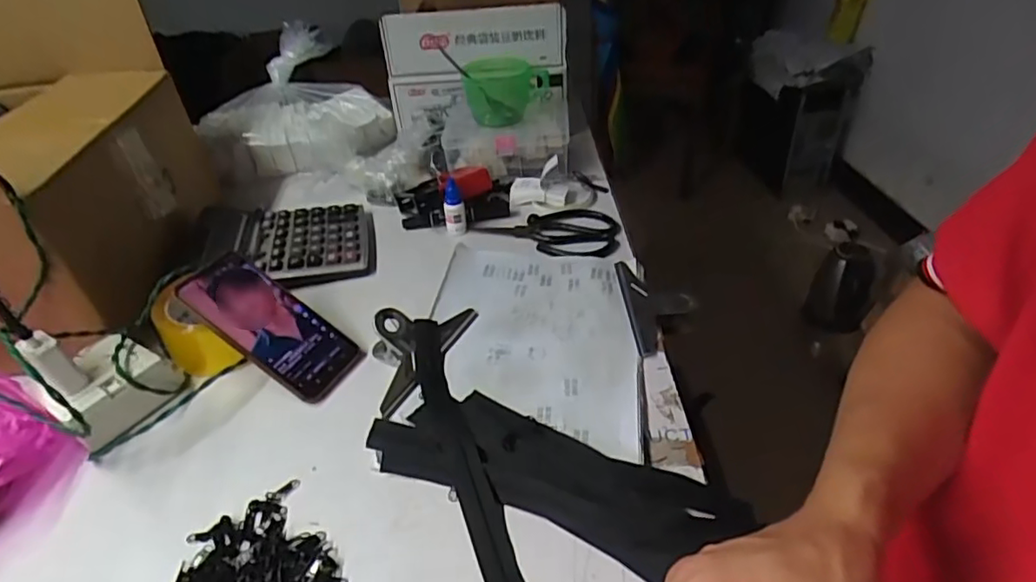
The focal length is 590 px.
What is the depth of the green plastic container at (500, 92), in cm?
85.6
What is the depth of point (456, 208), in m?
0.714
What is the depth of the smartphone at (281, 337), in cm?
55.0
